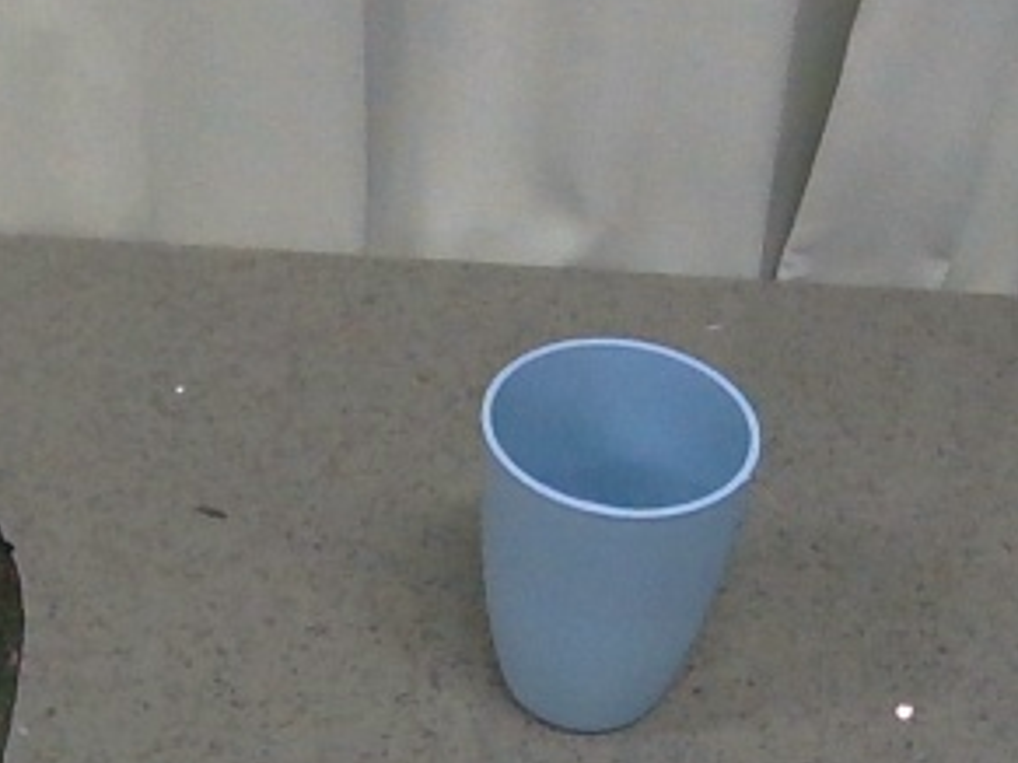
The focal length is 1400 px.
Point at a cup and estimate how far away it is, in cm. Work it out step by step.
Pixel: (624, 442)
Edge pixels: (620, 341), (620, 726)
Size in the image = 726 − 341 = 385 px
True size ≈ 11.6 cm
Depth = focal length × true size / size in the image = 1400 × 11.6 / 385 = 42.2 cm
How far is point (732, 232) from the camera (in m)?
0.644
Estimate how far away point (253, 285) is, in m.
0.631
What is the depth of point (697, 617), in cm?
40.4
